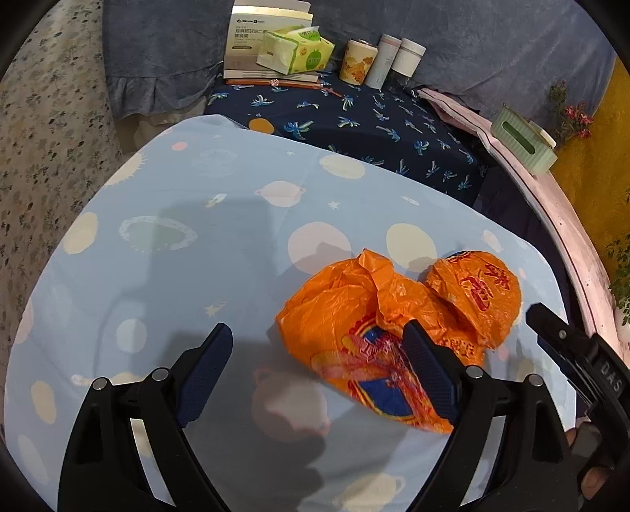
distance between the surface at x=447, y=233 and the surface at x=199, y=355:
239mm
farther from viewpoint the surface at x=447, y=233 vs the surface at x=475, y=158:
the surface at x=475, y=158
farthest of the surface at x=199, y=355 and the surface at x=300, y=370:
the surface at x=300, y=370
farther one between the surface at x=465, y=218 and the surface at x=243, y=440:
the surface at x=465, y=218
